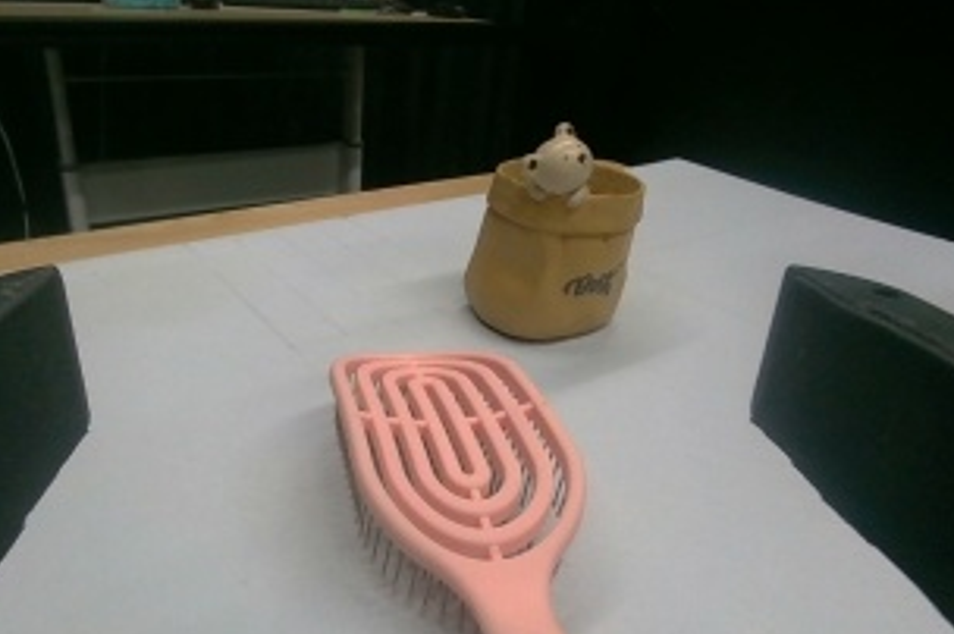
> Does the tan pot at (553,252) have a width larger than 160 millimeters?
No.
> which one closer to camera, the tan pot at (553,252) or the hairbrush at (469,481)?
hairbrush
